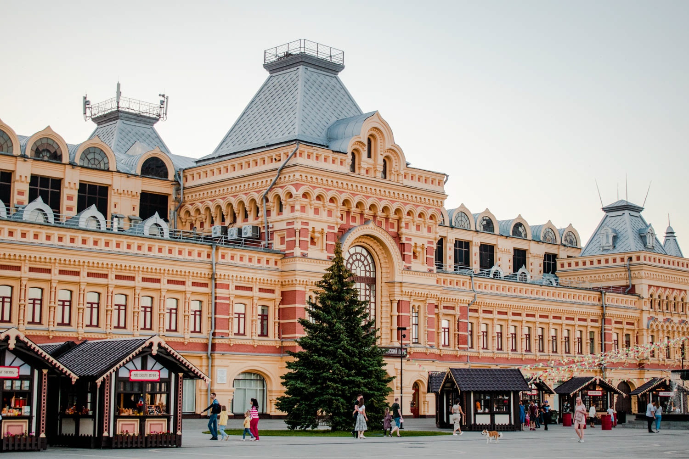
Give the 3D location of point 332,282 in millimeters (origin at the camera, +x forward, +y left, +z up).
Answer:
(43094, 541, -2377)

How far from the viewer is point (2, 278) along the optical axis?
44.0 metres

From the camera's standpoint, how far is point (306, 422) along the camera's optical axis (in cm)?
4197

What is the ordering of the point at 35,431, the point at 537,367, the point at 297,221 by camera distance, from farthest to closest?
the point at 537,367, the point at 297,221, the point at 35,431

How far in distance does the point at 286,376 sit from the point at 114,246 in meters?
11.1

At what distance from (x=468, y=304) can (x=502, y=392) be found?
666 inches

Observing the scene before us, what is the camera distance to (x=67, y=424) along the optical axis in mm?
32875

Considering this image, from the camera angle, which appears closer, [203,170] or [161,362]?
[161,362]

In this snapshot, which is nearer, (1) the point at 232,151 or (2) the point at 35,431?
(2) the point at 35,431

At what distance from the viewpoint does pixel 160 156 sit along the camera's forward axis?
59.1 meters

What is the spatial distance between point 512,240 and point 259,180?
1163 inches

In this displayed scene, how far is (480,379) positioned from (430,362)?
39.1 feet

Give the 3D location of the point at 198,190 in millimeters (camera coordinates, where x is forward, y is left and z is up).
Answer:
(59375, 8953, 2403)

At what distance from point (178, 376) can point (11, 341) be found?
6.46 metres

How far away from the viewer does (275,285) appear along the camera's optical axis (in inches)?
2104

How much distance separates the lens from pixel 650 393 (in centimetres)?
6175

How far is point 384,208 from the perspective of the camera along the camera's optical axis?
57500 mm

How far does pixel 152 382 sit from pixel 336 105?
3129 cm

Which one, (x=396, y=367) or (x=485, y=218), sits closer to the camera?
(x=396, y=367)

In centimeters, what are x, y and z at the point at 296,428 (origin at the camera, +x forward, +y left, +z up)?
(4441, 220, -911)

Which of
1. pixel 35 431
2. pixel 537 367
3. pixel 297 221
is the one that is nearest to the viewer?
pixel 35 431

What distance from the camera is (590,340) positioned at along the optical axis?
73.7 metres

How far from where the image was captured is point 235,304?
2042 inches
